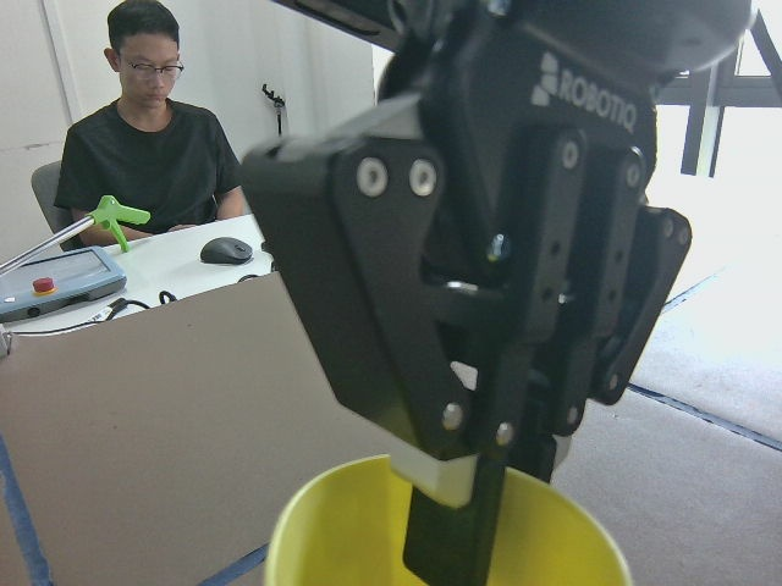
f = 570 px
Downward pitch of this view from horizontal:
23 degrees
